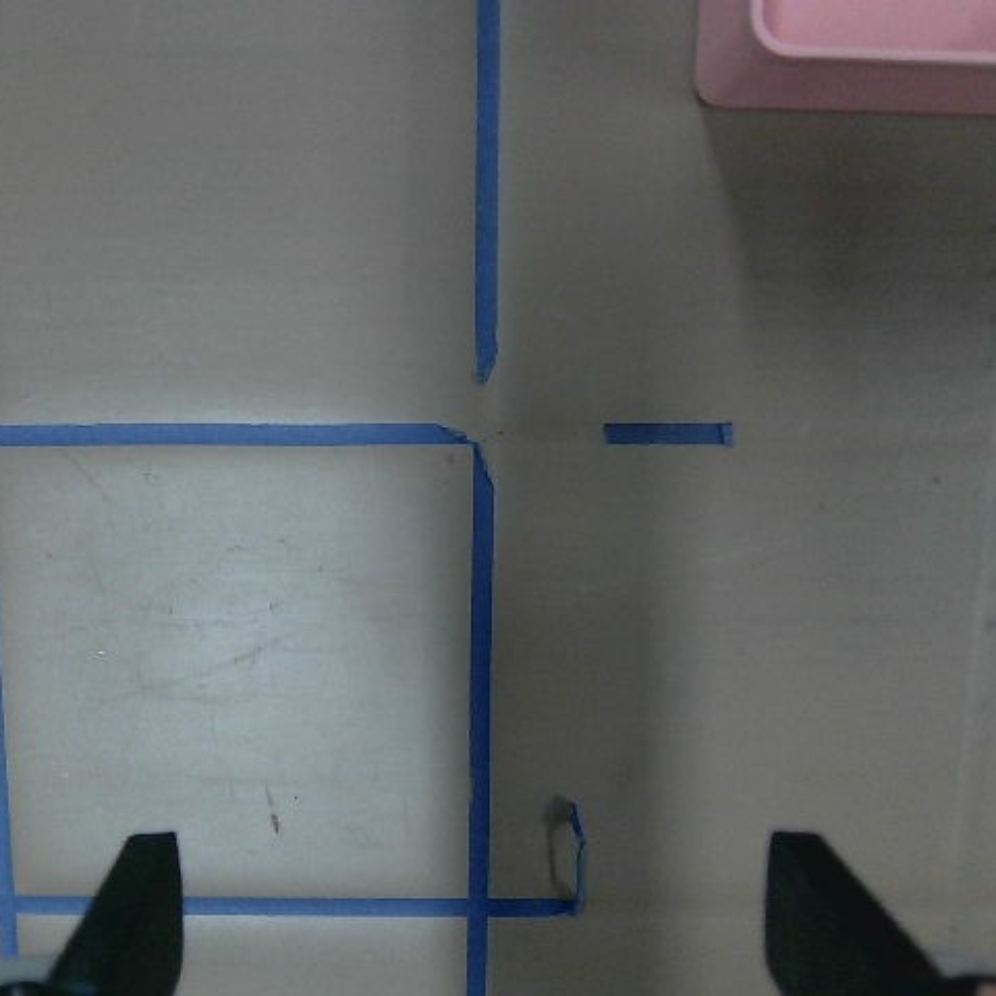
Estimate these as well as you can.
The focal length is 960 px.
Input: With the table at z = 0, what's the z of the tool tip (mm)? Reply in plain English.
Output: The tips are 302 mm up.
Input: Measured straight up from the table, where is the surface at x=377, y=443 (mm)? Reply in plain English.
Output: It's 0 mm up.
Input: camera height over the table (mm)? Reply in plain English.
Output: The camera is at 453 mm.
